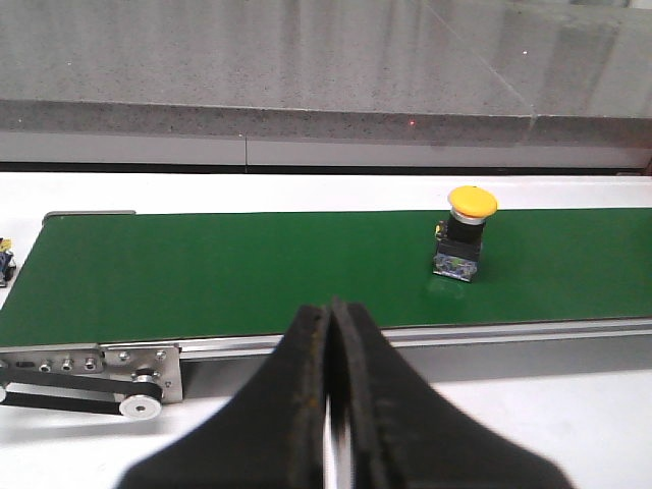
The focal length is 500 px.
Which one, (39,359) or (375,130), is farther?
(375,130)

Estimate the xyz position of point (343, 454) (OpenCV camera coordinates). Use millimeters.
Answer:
(3, 47, 101)

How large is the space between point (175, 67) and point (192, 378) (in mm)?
437

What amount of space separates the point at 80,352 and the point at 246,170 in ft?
1.202

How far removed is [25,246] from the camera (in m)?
0.516

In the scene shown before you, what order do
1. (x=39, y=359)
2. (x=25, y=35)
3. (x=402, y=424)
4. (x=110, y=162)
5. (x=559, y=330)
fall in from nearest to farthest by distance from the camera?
(x=402, y=424) < (x=39, y=359) < (x=559, y=330) < (x=110, y=162) < (x=25, y=35)

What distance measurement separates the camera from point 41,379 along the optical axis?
0.327 m

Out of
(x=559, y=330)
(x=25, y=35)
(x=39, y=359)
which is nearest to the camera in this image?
(x=39, y=359)

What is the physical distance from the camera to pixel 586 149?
0.696 m

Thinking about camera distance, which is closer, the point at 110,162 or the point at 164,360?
the point at 164,360

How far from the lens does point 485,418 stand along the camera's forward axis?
40.2cm

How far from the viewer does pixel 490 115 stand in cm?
64.4

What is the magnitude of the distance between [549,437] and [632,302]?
0.431ft

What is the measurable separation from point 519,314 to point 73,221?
0.387m

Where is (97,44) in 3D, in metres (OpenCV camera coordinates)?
(-0.327, -0.253, 0.717)

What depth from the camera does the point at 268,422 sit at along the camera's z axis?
69mm

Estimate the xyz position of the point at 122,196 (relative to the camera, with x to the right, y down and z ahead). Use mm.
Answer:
(-243, -31, 597)

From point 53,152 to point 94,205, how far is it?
0.102 metres

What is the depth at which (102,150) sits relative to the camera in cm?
62.2

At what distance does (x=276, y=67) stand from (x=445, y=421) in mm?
691

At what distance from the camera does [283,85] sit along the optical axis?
0.665m

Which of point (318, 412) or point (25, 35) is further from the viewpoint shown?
point (25, 35)

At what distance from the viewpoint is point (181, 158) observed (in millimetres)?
643
